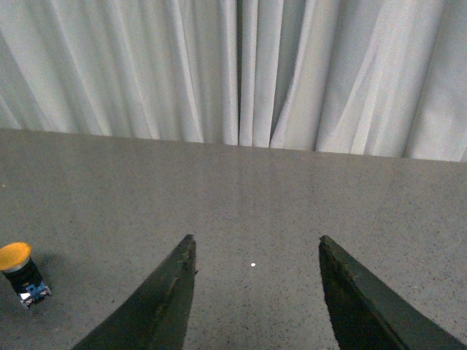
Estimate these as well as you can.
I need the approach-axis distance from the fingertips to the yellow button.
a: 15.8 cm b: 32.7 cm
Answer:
a
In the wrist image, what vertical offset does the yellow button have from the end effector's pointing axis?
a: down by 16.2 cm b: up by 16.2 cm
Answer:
a
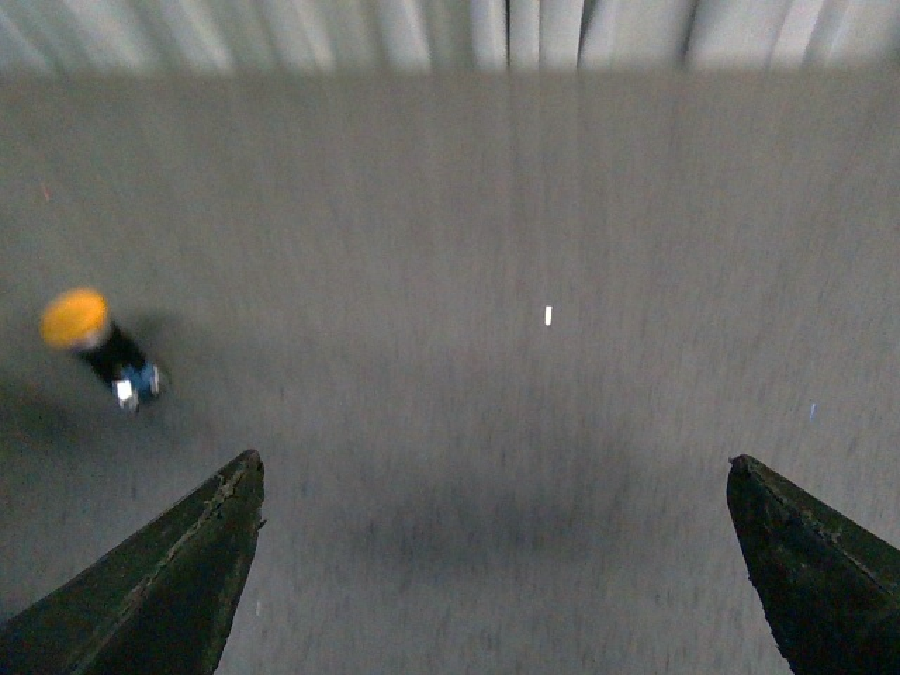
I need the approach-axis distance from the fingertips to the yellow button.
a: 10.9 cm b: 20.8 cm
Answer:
b
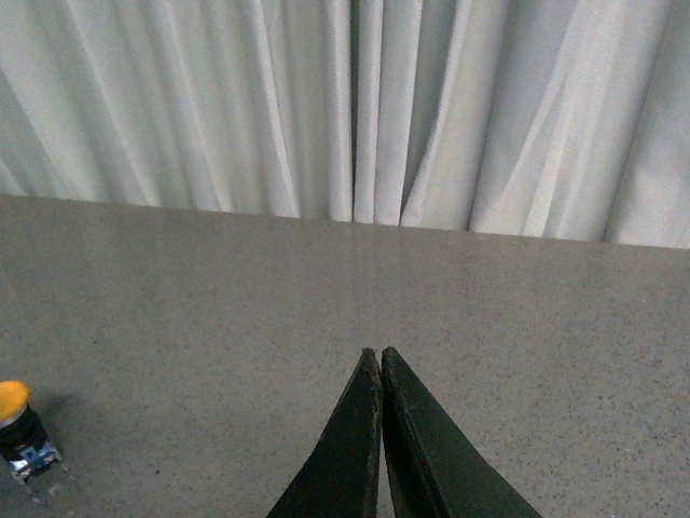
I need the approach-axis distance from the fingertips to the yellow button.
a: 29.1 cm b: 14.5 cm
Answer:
b
